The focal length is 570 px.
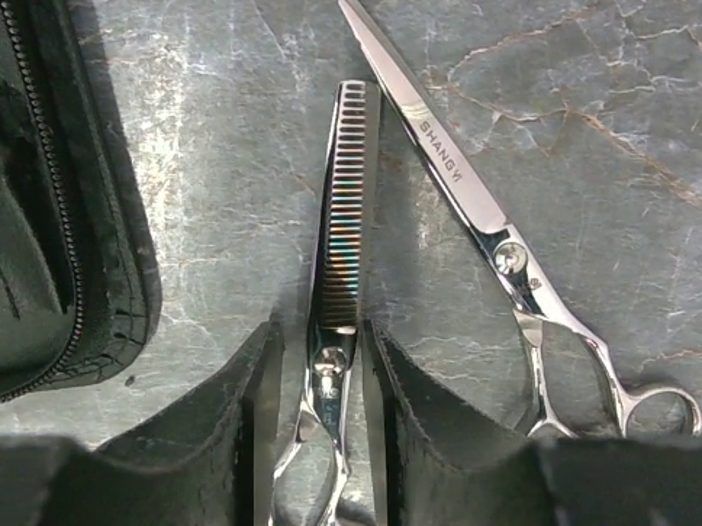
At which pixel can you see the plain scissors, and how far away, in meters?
(463,176), 0.139 meters

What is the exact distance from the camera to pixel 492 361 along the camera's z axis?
0.513 ft

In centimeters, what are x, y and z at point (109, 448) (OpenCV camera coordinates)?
(-3.1, 2.4, 7.2)

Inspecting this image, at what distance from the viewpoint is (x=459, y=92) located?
0.134m

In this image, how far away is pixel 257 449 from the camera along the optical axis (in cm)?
9.7

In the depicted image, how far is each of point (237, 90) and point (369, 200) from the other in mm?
41

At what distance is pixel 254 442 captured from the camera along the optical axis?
0.302ft

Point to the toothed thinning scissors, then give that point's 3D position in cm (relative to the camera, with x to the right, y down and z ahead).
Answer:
[340, 219], at (-0.3, -1.1, 13.7)

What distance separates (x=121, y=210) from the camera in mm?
140

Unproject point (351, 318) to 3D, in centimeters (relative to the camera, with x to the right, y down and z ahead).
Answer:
(0.0, 1.4, 14.5)

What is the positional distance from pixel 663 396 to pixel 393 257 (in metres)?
0.087

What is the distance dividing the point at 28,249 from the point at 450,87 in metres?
0.114

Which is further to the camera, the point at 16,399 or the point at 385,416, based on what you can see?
the point at 16,399

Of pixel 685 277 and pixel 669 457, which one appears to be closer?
pixel 669 457

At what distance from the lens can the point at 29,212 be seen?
0.138m

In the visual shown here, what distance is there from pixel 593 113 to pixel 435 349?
0.234 feet

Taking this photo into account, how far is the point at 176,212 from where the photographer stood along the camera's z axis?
0.142m

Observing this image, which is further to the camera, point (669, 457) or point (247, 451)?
point (247, 451)

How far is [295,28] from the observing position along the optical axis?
129mm
